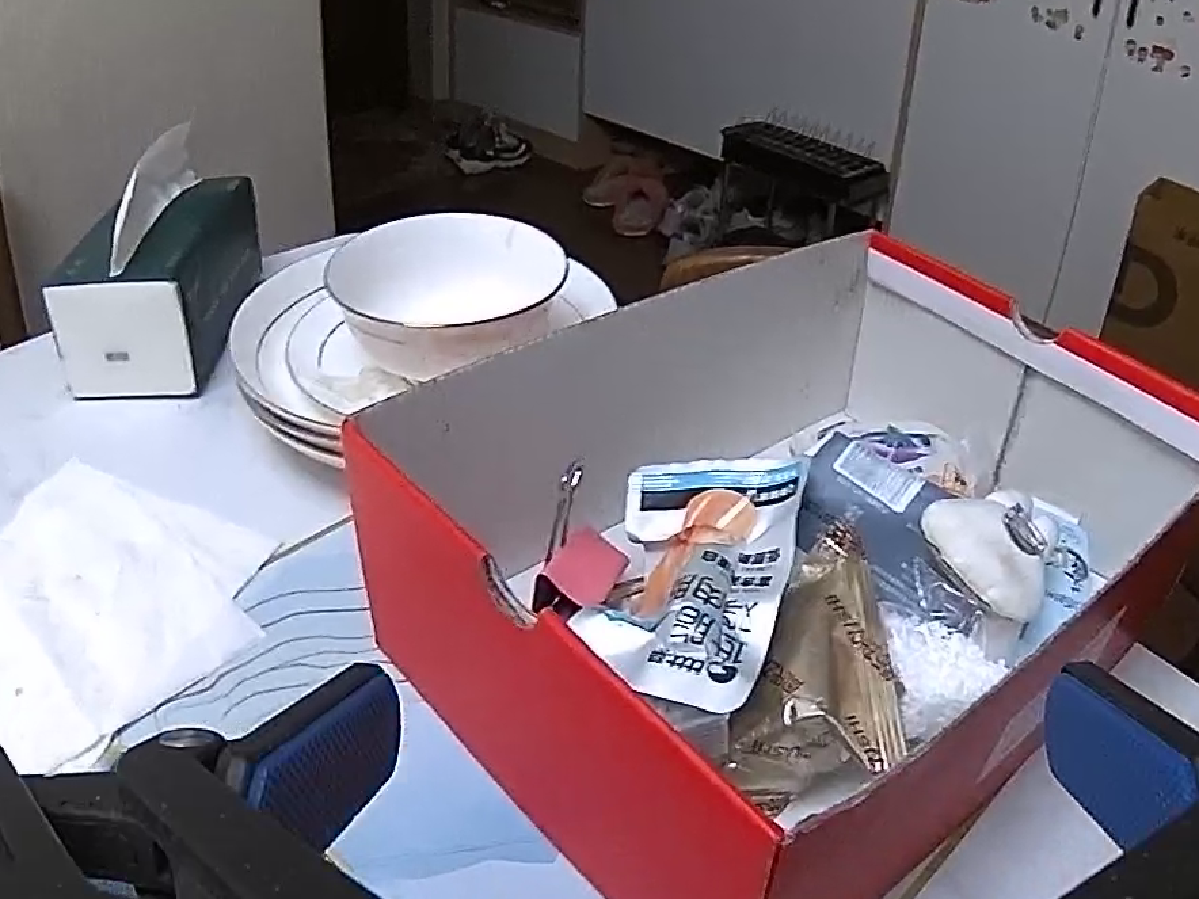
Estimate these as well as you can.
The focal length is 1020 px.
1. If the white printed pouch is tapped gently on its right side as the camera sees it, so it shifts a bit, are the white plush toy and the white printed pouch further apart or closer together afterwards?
further apart
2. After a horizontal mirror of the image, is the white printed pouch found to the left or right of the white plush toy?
right
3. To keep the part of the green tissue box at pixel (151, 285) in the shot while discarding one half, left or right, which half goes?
right
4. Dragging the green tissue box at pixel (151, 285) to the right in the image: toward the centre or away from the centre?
toward the centre
